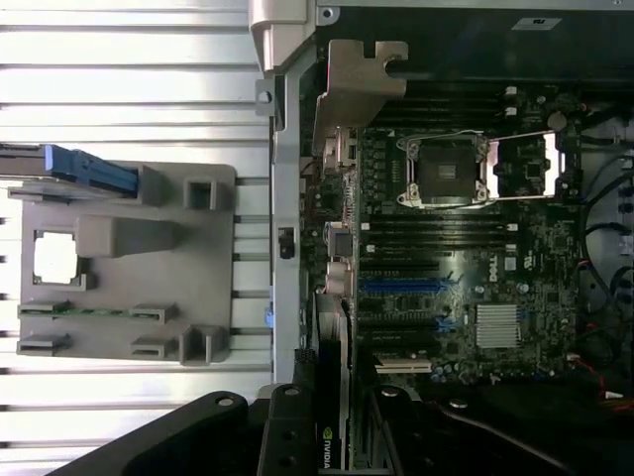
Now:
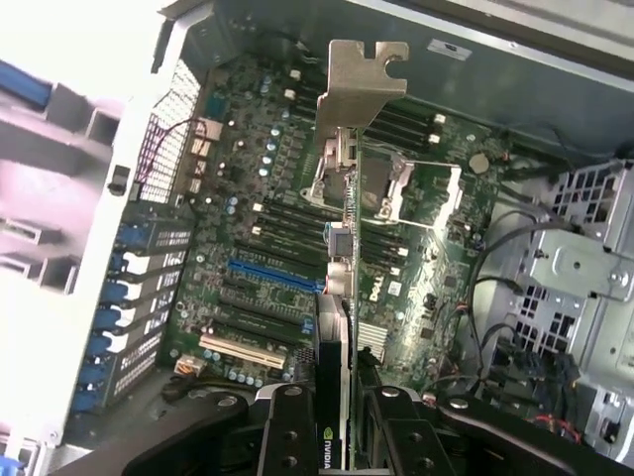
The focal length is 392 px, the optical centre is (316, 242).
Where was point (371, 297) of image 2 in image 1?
[491, 279]
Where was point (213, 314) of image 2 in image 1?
hidden
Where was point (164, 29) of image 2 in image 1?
[277, 85]
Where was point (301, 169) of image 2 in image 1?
[390, 177]
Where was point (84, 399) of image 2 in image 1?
hidden
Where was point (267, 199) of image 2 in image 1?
[369, 215]
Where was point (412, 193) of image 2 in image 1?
[500, 169]
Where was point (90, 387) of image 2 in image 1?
hidden
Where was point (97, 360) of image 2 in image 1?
hidden
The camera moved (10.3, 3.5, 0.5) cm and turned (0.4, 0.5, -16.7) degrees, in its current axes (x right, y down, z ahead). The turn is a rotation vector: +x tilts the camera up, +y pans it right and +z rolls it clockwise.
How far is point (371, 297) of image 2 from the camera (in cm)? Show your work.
Same point in image 1: (491, 279)
Lens distortion: small
Without the rotation = (491, 279) rotated by (-0.4, -0.5, 16.7) degrees = (469, 330)
Disparity in x = 469 - 371 = 98 px
Pixels from centre = 469 - 316 = 153 px
Depth = (focal length * move right - pixels from centre * move ahead) / disparity = (392 * 10.3 - 153 * 0.5) / 98 = (4037.6 - 76.5) / 98 = 3961.1 / 98 = 40.4 cm
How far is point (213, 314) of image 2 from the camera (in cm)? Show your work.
Same point in image 1: hidden, so can't triangulate
Depth by eye: about 39.5 cm
